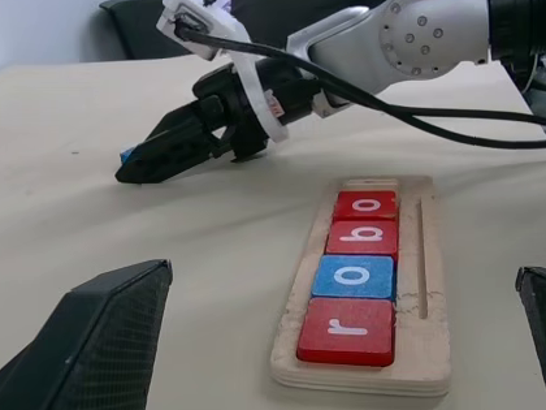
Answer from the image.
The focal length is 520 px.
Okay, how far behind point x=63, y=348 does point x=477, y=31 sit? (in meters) 0.218
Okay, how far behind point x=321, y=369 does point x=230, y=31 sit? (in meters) 0.140
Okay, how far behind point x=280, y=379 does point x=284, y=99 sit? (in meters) 0.155
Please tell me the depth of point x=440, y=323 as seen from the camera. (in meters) 0.174
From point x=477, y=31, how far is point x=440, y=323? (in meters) 0.184
